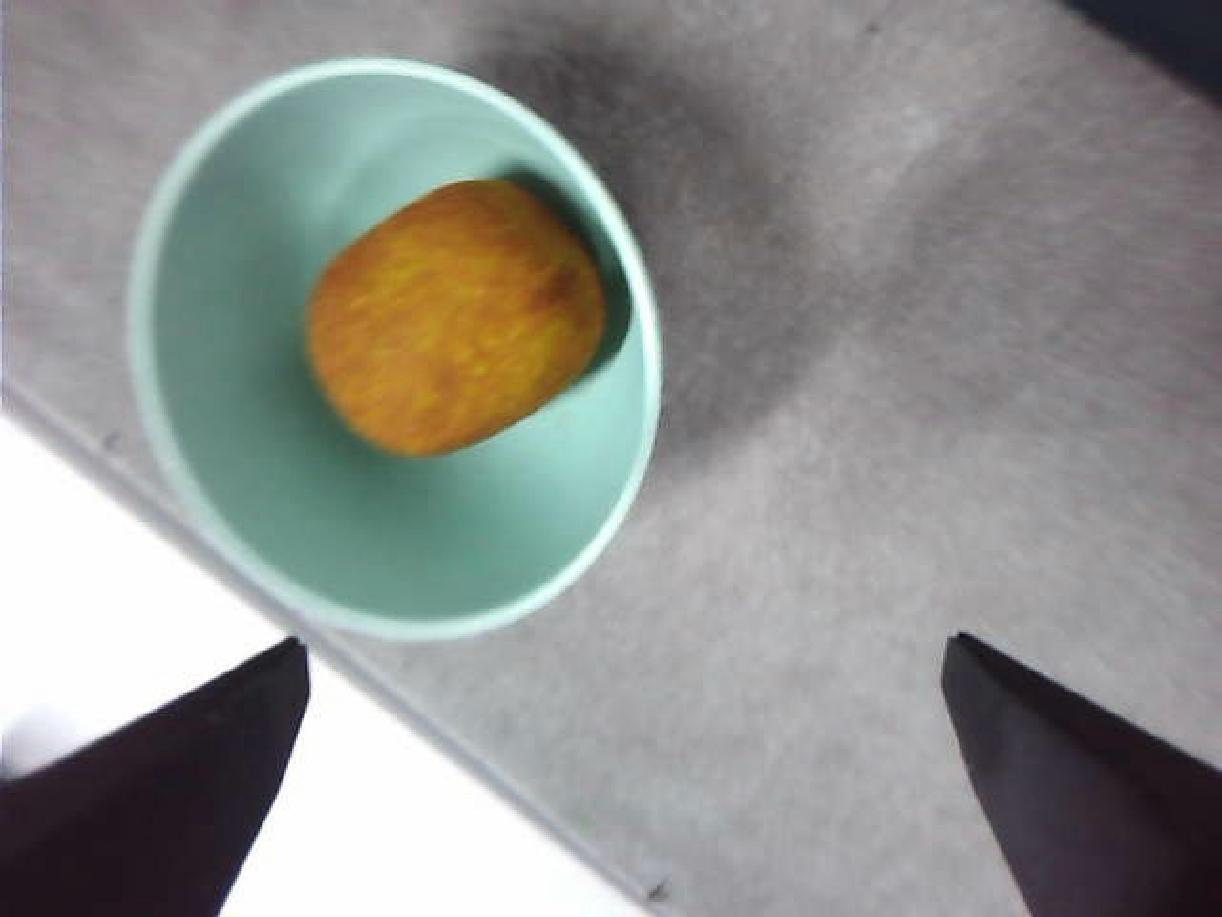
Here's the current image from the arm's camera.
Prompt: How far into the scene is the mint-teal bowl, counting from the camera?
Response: approx. 214 mm

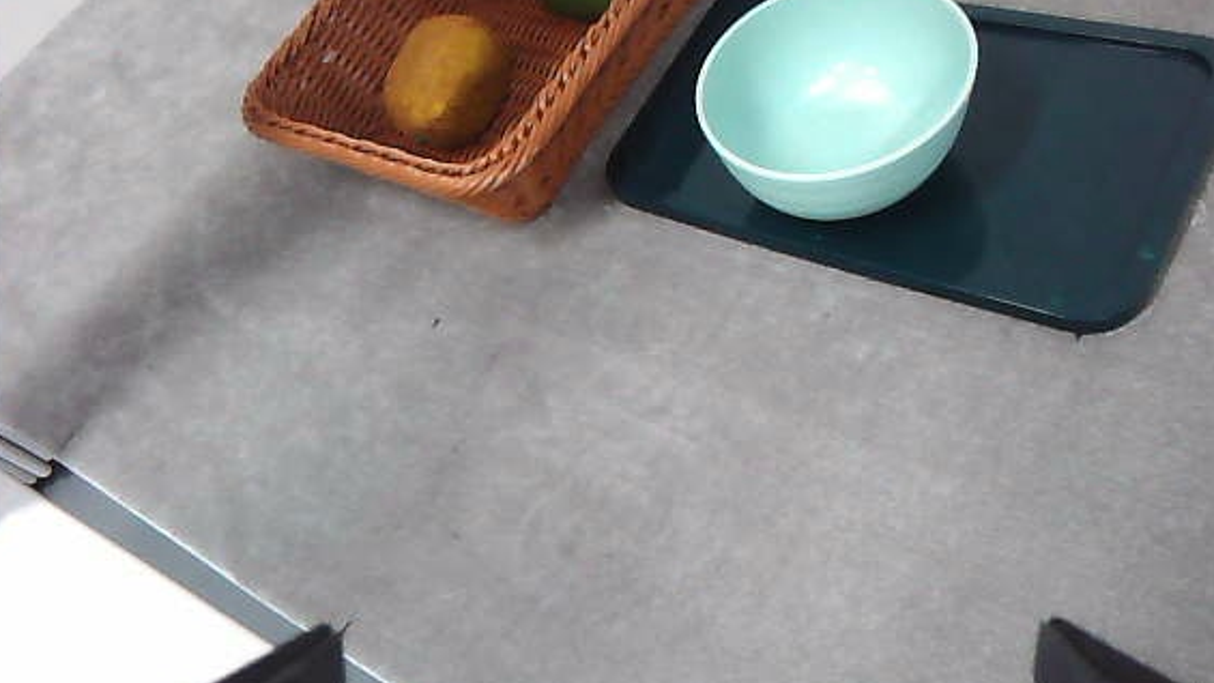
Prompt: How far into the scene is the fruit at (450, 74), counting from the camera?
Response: approx. 502 mm

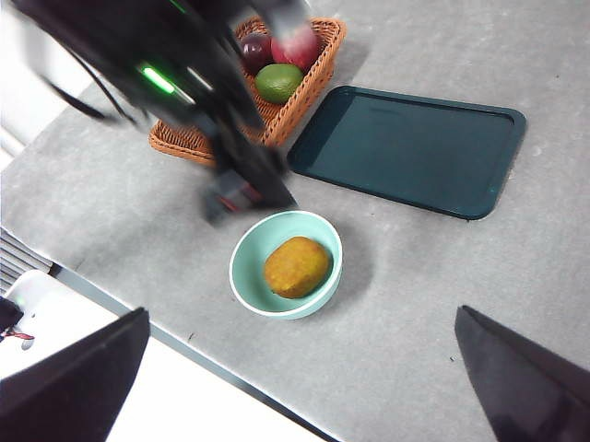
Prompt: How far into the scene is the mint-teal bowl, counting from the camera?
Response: approx. 465 mm

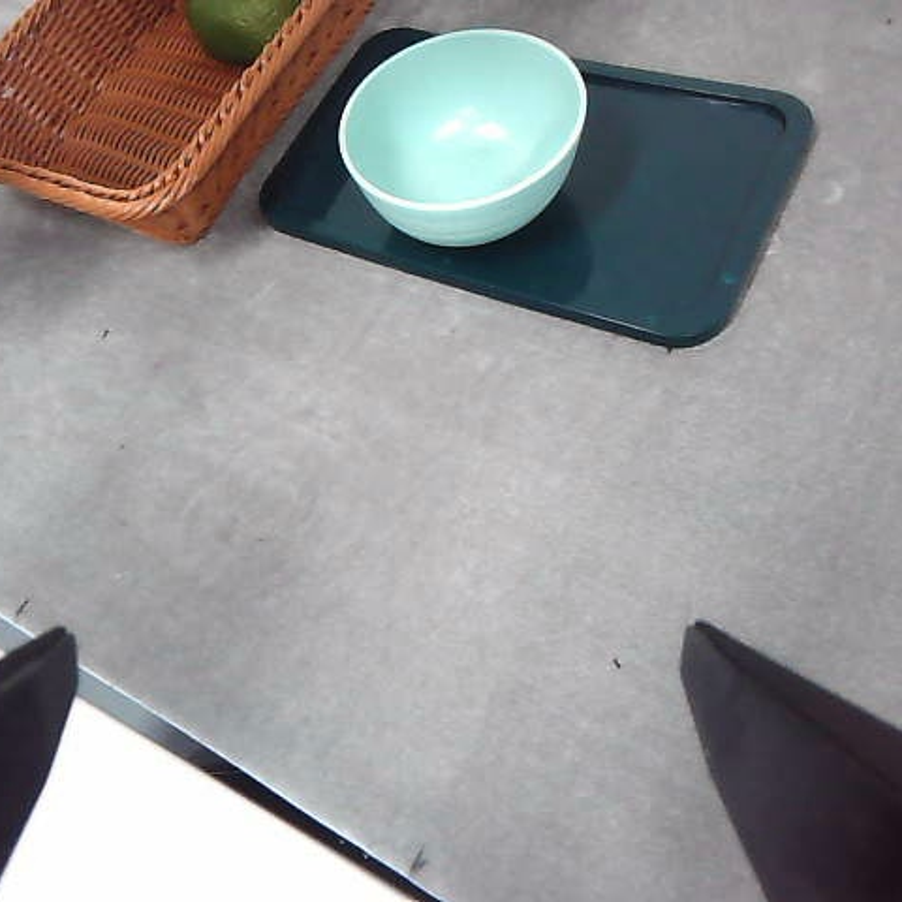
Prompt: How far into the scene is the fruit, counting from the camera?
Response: approx. 501 mm

